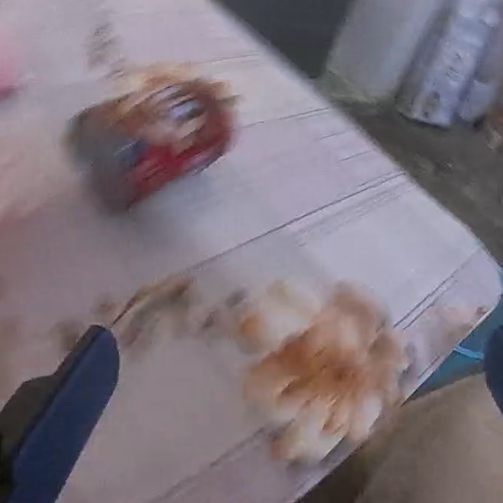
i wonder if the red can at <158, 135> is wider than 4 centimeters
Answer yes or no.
Yes
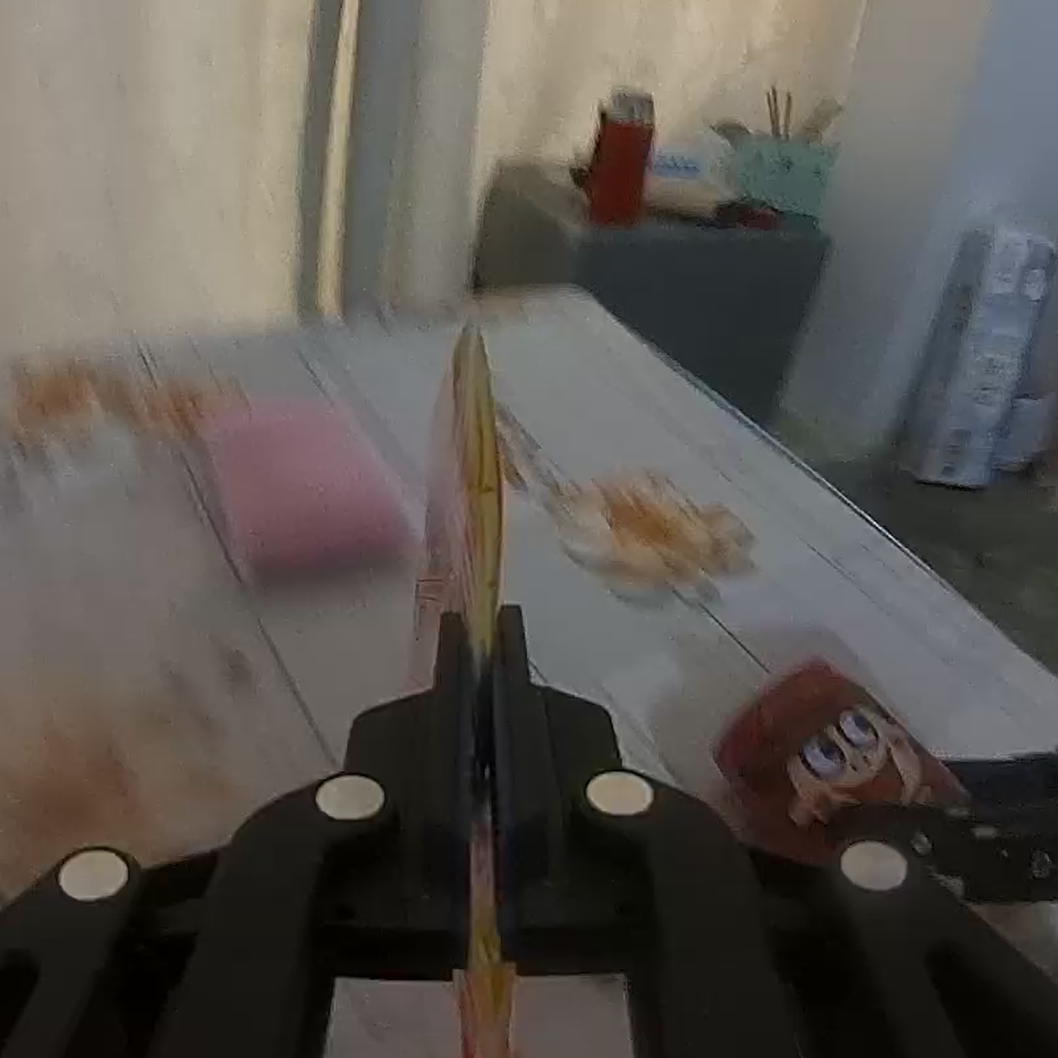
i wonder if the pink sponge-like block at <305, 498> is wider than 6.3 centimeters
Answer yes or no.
Yes
